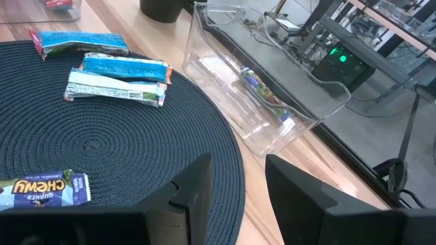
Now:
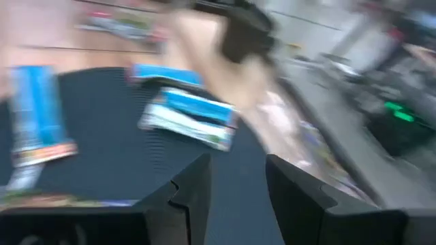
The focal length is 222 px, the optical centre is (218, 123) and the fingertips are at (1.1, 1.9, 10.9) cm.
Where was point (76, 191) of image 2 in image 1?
out of view
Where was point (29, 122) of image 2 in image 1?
out of view
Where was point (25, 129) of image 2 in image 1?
out of view
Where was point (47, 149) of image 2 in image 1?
out of view
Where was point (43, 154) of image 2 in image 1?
out of view
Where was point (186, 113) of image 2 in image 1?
[114, 76]
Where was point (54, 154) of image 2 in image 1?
out of view
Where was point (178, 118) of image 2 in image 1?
[105, 82]
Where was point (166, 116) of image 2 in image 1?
[91, 82]
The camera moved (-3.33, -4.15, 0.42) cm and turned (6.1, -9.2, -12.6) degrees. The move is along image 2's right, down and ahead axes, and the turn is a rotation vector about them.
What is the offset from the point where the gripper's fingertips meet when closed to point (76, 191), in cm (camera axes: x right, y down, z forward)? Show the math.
Match in image 1: out of view, so can't triangulate
Estimated depth ≈ 21.7 cm
Right of the camera ≈ -14.1 cm
Down from the camera ≈ 6.7 cm
From the fingertips = (right, down, depth) - fingertips = (-14.1, 6.7, 21.7) - (1.1, 1.9, 10.9) = (-15.2, 4.8, 10.8) cm
Between the fingers? no
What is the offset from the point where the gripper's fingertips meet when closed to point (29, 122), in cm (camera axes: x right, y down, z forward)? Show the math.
Match in image 1: out of view, so can't triangulate
Estimated depth ≈ 22.8 cm
Right of the camera ≈ -19.7 cm
Down from the camera ≈ -0.1 cm
From the fingertips = (right, down, depth) - fingertips = (-19.7, -0.1, 22.8) - (1.1, 1.9, 10.9) = (-20.8, -2.0, 11.9) cm
Between the fingers? no
